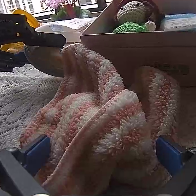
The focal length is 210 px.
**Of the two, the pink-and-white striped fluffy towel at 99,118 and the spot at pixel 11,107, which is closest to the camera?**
Comparing the pink-and-white striped fluffy towel at 99,118 and the spot at pixel 11,107, the smaller distance from the camera belongs to the pink-and-white striped fluffy towel at 99,118.

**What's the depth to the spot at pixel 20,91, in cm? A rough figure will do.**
Relative to the camera, the spot at pixel 20,91 sits at a depth of 29 centimeters.

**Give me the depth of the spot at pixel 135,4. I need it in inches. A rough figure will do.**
Relative to the camera, the spot at pixel 135,4 sits at a depth of 12 inches.

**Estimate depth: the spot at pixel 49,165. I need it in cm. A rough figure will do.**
Measured from the camera, the spot at pixel 49,165 is 13 centimeters away.

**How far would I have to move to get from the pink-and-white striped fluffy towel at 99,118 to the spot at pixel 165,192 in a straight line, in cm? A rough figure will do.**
Straight-line distance, the pink-and-white striped fluffy towel at 99,118 to the spot at pixel 165,192: 6 centimeters.

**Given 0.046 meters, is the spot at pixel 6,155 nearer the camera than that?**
No

